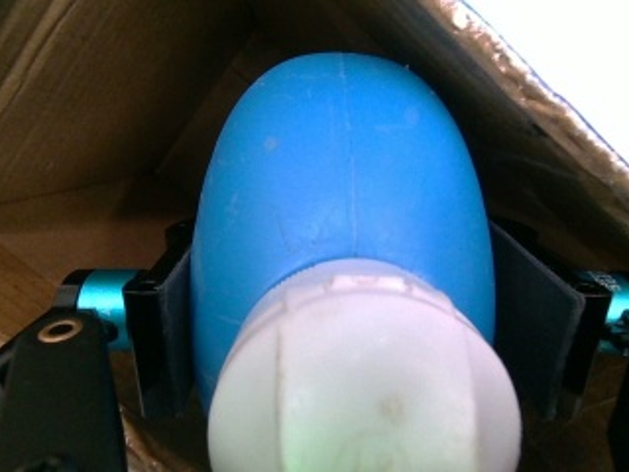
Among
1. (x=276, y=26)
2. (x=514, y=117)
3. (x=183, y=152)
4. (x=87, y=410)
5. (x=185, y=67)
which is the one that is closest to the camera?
(x=87, y=410)

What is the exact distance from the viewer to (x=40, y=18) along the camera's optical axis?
0.262 feet

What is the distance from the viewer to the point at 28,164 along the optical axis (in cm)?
11.1

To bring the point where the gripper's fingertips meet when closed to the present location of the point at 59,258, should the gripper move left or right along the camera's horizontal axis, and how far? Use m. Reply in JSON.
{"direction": "left", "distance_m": 0.077}

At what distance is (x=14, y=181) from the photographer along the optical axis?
11.0 cm

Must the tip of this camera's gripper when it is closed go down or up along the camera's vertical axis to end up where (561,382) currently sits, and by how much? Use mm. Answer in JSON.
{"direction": "down", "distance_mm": 20}

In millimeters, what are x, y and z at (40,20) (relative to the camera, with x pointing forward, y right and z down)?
(80, -52, -41)

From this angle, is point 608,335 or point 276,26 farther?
point 276,26

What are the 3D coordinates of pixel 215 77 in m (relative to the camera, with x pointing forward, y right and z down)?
(0.210, -0.049, -0.078)

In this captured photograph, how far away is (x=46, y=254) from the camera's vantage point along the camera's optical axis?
111 mm

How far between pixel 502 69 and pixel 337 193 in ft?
0.108

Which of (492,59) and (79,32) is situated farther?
(79,32)

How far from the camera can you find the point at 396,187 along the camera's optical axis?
7.8cm

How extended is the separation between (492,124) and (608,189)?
2.5 cm

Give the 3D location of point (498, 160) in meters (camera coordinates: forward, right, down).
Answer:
(0.084, 0.036, -0.015)

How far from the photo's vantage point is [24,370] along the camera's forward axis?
0.060 m

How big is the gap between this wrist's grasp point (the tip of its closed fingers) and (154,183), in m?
0.137

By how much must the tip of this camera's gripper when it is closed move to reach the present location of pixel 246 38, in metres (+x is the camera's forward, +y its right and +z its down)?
(0.097, -0.042, -0.106)

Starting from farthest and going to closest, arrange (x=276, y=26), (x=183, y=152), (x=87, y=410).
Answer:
1. (x=183, y=152)
2. (x=276, y=26)
3. (x=87, y=410)

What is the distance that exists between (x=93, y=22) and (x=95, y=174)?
2.87 inches

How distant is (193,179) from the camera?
22.9 cm

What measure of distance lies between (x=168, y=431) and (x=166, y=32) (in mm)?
115

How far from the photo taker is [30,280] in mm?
99

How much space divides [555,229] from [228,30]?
0.152 m

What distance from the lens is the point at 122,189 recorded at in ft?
0.590

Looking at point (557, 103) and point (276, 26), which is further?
point (276, 26)
